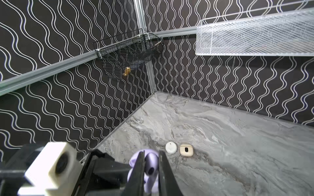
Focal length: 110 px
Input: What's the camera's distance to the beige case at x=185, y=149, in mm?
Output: 456 mm.
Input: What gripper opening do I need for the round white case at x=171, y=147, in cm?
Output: 5.2 cm.
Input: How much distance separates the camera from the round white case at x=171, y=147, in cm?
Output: 47.2 cm.
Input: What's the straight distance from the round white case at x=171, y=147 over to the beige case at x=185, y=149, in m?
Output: 0.061 m.
